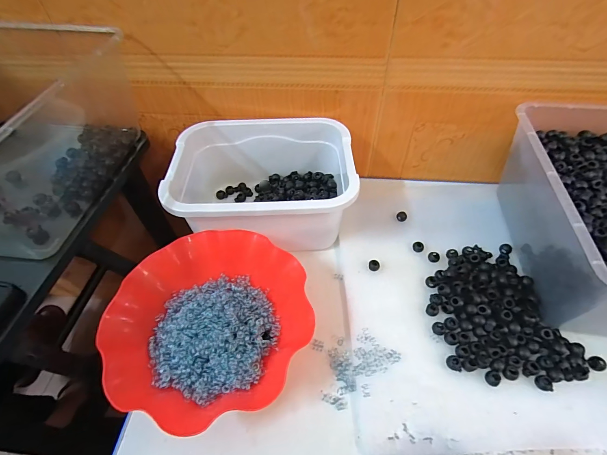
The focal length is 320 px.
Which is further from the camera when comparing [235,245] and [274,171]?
[274,171]

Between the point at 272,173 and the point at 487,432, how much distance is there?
0.457 meters

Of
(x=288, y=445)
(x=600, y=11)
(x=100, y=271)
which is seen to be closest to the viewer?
(x=288, y=445)

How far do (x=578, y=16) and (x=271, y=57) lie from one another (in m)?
0.373

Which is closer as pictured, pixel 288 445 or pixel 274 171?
pixel 288 445

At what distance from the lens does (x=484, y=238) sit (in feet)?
1.565

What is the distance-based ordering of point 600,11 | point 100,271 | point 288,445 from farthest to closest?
point 100,271, point 600,11, point 288,445

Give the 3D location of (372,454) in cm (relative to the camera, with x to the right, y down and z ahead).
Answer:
(7.0, 23.0, 32.6)

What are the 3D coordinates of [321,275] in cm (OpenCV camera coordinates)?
(2.6, 6.8, 45.8)

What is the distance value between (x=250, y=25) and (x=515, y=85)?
365 mm

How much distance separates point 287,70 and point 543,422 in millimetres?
520

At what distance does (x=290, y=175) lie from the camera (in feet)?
1.823

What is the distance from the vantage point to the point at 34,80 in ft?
1.609

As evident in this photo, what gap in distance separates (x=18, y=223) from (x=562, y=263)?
0.628 m

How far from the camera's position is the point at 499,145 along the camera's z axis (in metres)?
0.515

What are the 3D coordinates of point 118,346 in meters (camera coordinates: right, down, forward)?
(-0.209, 0.135, 0.364)

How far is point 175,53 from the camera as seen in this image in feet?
1.466

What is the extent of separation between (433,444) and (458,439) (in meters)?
0.027

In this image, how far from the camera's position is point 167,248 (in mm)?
414

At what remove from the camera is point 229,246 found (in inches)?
17.28

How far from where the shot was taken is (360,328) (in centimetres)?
39.5

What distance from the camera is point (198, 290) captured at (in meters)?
0.427
